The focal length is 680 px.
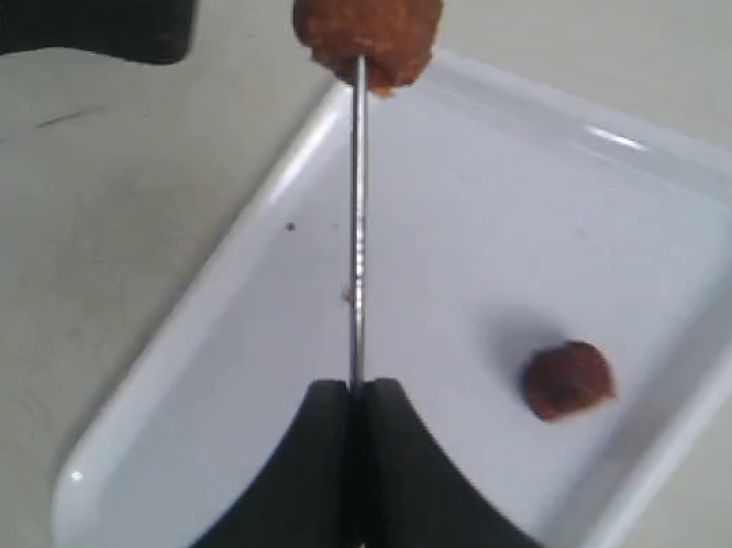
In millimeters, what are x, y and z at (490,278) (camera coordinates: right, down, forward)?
(44, 2, 242)

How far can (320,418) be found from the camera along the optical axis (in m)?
0.100

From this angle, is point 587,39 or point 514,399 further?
point 587,39

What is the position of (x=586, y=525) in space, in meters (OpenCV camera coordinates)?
(0.063, 0.072, 0.204)

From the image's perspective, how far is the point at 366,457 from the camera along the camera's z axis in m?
0.100

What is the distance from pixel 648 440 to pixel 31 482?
272mm

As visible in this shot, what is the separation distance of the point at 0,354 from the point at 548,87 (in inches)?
12.16

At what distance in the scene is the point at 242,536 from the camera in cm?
7.3

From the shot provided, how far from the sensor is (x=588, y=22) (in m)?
0.259

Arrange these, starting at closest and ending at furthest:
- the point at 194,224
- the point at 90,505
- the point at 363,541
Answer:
the point at 363,541 < the point at 90,505 < the point at 194,224

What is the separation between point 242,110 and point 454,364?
176 mm

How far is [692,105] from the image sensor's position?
23.0 centimetres

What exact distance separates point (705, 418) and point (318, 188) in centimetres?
16.8

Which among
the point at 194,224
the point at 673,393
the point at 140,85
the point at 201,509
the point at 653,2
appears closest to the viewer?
the point at 673,393

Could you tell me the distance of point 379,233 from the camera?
0.887ft

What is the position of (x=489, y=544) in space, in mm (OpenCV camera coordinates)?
(12, 27, 70)

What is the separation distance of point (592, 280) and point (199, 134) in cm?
21.3

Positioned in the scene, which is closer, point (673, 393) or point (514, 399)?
point (673, 393)

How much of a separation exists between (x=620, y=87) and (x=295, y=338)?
0.153 m

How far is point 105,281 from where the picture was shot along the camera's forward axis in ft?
1.130

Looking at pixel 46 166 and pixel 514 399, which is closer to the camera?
pixel 514 399

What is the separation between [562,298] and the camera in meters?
0.228

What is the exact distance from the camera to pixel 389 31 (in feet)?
0.323
